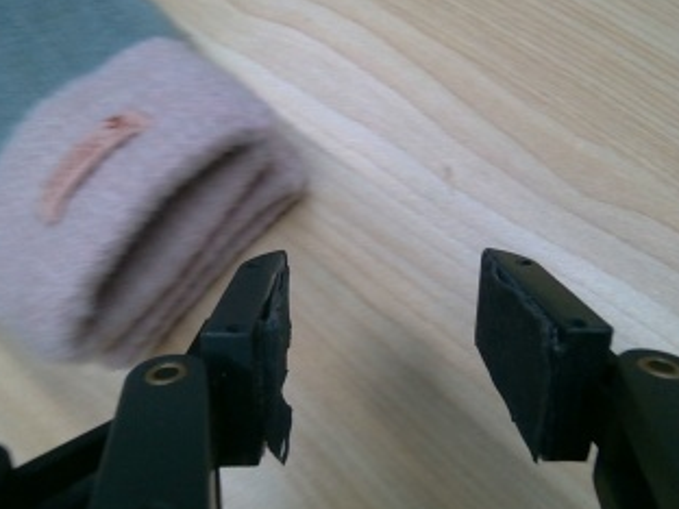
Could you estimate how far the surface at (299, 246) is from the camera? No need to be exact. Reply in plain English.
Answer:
14 cm.
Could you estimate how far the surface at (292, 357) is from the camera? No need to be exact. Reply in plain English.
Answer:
13 cm.
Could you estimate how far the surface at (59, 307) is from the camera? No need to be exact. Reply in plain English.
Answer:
10 cm.
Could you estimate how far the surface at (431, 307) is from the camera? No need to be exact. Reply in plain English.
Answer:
13 cm.
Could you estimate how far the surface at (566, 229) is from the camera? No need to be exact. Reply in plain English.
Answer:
14 cm.
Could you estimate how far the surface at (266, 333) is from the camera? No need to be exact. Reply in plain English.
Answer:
8 cm.
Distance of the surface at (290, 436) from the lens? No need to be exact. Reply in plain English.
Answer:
Maybe 13 cm.
